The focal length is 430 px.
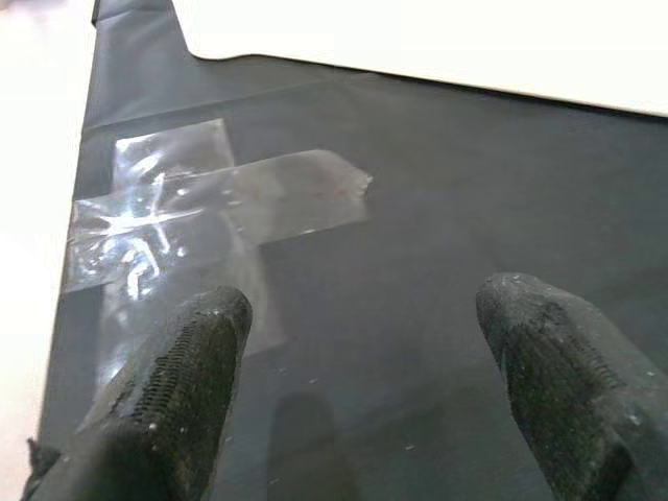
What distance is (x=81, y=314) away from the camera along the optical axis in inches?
7.44

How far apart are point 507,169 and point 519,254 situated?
5.9cm

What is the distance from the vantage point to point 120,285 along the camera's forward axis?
0.199m

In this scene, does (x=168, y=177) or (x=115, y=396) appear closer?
(x=115, y=396)

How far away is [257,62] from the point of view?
333 mm

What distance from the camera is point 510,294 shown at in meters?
0.089

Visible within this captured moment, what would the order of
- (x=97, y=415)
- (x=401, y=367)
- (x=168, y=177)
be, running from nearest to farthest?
1. (x=97, y=415)
2. (x=401, y=367)
3. (x=168, y=177)

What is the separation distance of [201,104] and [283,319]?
0.184m

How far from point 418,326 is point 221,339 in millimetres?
116

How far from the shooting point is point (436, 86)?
11.27 inches

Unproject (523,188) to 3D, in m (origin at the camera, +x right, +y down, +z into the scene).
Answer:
(0.099, -0.033, 0.225)

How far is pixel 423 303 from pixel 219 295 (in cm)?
11.7

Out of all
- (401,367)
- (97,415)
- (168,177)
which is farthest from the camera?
(168,177)

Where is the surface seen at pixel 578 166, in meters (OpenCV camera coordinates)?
(0.132, -0.046, 0.232)

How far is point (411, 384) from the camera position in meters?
0.166

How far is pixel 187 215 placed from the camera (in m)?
0.224

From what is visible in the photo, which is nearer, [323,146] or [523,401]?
[523,401]

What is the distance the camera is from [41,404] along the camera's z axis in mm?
177

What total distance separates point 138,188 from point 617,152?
0.872 ft

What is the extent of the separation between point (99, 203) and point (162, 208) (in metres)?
0.037

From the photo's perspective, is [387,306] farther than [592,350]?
Yes

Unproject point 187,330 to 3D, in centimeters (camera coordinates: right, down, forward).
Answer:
(-2.7, 1.4, 7.7)

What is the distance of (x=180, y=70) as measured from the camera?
1.090 feet
